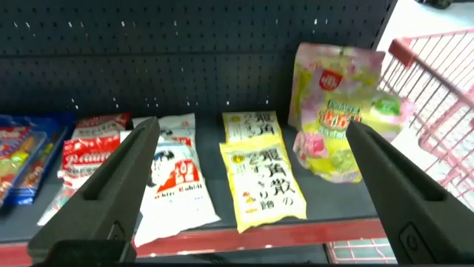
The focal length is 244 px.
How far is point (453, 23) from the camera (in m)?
2.389
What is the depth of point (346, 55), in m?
0.399
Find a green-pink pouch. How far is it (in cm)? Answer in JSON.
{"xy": [333, 104], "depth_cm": 35.6}
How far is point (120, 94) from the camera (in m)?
0.467
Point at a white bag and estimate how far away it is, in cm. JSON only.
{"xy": [174, 178], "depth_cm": 36.1}
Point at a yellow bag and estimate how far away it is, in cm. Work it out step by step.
Location: (263, 174)
Opposite edges: (230, 188), (292, 174)
Span in the image = √((292 − 230)² + (188 − 174)²) = 64 px
Real span ≈ 10.3 cm
Distance = focal length × real span / span in the image = 244 × 10.3 / 64 = 39.3 cm
